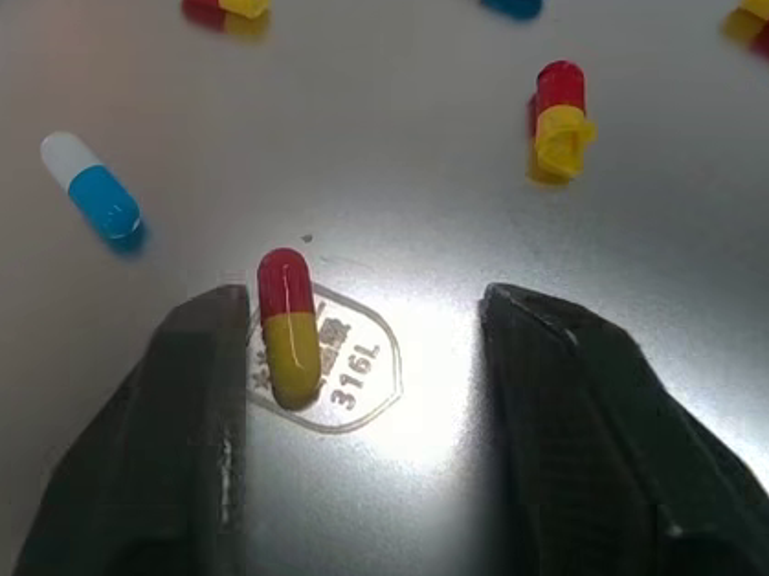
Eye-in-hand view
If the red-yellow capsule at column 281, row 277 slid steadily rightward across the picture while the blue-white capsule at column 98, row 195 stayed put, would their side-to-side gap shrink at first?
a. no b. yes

a

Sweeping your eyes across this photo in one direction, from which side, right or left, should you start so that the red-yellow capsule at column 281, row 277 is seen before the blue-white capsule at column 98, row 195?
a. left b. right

b

